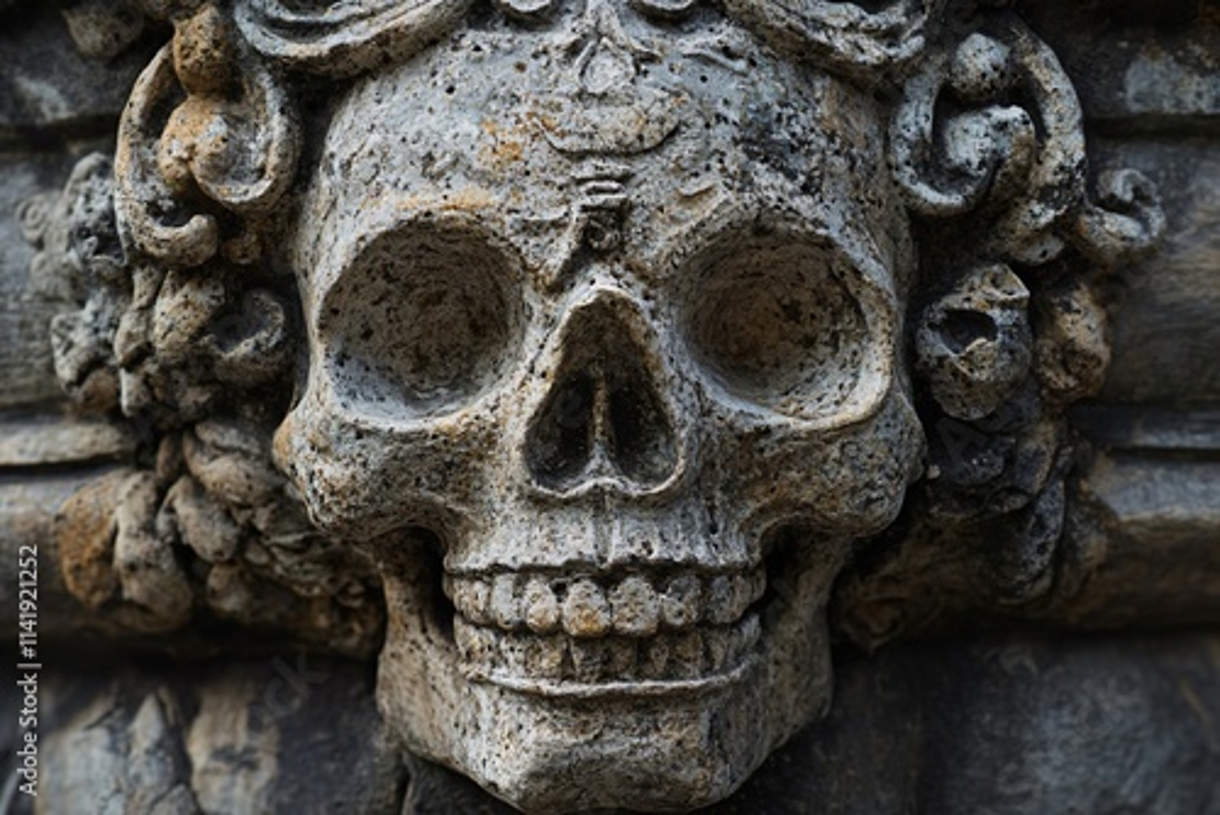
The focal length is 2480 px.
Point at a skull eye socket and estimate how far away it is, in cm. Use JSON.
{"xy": [420, 323], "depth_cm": 90.6}
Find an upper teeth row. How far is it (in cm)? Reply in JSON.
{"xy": [603, 601], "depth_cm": 86.1}
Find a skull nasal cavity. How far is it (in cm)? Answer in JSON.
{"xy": [601, 411], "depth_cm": 87.1}
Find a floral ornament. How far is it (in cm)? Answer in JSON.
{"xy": [1001, 323], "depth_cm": 92.6}
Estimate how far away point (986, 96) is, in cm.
92.3
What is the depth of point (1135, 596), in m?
1.03
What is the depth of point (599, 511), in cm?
86.7
